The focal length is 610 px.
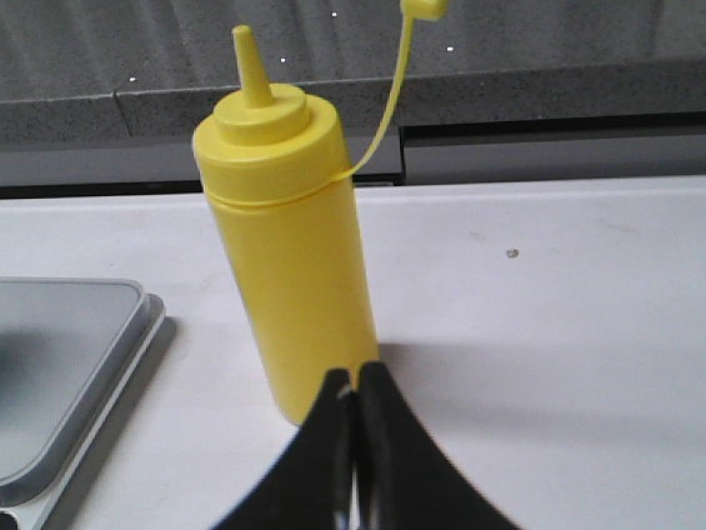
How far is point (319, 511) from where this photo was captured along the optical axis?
0.228ft

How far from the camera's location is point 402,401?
0.097 m

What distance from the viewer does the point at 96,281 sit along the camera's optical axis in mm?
399

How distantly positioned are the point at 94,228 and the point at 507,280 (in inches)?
13.59

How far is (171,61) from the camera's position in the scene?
21.30 inches

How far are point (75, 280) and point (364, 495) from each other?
1.180ft

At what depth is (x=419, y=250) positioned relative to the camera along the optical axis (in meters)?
0.446

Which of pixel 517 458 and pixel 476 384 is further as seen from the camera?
pixel 476 384

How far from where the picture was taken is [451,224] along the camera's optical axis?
46.6 centimetres

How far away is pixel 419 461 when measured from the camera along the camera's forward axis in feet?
0.265

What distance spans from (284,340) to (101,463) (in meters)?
0.129

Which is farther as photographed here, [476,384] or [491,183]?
[491,183]

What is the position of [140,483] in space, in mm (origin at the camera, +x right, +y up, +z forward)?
(-110, -112, 325)

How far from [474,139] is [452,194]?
0.164 feet

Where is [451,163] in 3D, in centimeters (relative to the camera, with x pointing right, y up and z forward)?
(8.2, 8.5, 50.9)

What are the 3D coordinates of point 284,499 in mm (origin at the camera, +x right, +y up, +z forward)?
(-8, -27, 72)

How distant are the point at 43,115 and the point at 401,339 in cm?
35.8

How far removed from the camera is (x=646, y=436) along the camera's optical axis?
1.011 feet

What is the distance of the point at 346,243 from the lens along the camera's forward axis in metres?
0.273

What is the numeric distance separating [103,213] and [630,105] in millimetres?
435

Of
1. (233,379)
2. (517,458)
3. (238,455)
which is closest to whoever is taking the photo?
(517,458)

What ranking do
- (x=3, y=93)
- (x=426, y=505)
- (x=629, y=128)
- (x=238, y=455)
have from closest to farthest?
(x=426, y=505), (x=238, y=455), (x=629, y=128), (x=3, y=93)

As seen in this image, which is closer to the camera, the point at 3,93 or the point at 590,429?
the point at 590,429
